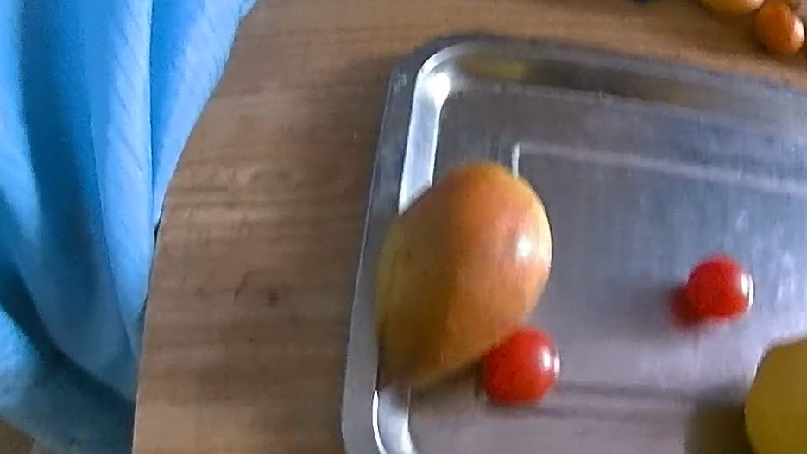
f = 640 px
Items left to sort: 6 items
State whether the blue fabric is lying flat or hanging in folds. hanging in folds
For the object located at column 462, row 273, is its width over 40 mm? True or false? True.
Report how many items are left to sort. 6 items
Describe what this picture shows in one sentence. A metal tray on a wooden surface holds a large yellow-orange fruit, two small round red items and part of a yellow object, with blue fabric hanging at the left.
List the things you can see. metal tray, yellow-orange fruit, small round red items, yellow object, blue fabric, wooden surface, small orange item
